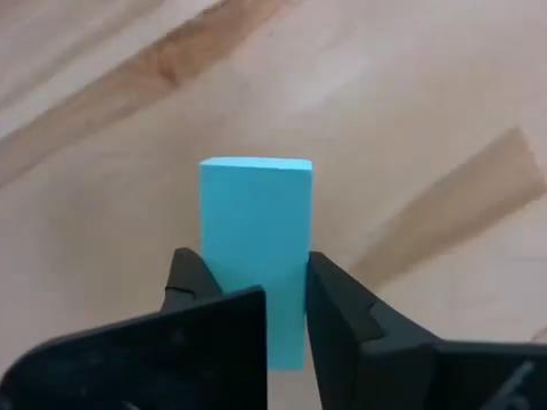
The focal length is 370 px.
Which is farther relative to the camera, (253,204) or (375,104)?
(375,104)

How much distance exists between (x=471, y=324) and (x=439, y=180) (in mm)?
60

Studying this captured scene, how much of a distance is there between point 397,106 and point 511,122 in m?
0.05

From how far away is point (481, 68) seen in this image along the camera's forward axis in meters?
0.14

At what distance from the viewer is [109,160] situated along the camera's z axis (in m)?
0.12

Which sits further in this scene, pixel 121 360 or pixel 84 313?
pixel 84 313

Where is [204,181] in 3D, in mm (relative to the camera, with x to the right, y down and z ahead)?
(-17, -6, 94)

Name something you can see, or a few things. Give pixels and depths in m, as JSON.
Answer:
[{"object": "teal bar", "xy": [253, 229], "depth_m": 0.096}]

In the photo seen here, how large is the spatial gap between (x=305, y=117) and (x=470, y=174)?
2.65 inches

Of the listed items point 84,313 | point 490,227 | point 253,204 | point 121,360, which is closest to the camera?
point 121,360

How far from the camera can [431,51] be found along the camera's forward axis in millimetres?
132

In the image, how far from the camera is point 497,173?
0.465 feet

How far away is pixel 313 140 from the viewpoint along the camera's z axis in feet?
0.42

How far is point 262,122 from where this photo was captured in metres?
0.12

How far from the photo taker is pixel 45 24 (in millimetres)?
108

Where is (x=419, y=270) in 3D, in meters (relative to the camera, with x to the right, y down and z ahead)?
(0.056, 0.025, 0.140)

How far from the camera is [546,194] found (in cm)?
14.7
